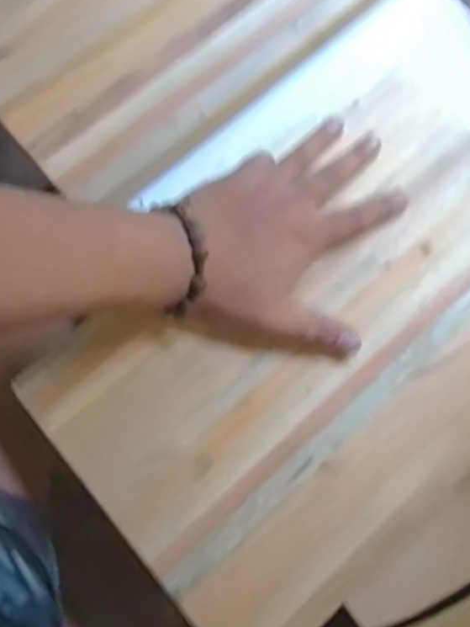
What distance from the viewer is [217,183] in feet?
1.437

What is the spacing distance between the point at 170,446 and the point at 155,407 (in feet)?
0.090

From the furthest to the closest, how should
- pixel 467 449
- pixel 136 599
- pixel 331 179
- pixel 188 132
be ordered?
pixel 136 599, pixel 188 132, pixel 331 179, pixel 467 449

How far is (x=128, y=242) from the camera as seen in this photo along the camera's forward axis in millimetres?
351

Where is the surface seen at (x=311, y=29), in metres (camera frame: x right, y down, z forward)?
(0.067, -0.248, 0.516)

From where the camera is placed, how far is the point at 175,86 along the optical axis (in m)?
0.503

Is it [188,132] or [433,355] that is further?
[188,132]

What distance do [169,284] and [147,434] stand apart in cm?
10.8

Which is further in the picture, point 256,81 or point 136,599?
point 136,599

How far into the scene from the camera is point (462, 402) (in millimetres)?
416

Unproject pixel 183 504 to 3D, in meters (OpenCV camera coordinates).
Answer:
(-0.033, 0.123, 0.412)

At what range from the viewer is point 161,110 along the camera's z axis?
501 mm

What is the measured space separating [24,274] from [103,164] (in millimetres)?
203

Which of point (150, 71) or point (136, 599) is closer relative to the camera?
point (150, 71)

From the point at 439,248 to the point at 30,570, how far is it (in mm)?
383

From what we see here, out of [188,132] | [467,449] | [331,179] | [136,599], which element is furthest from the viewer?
[136,599]

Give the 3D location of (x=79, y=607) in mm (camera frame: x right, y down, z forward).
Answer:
(-209, 395, 876)

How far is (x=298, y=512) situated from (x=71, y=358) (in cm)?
18.7

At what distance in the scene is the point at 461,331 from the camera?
428 mm

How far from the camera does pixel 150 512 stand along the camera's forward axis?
0.409 metres

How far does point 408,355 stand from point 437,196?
0.408ft

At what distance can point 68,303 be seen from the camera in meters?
0.343

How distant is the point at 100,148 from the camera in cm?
49.6
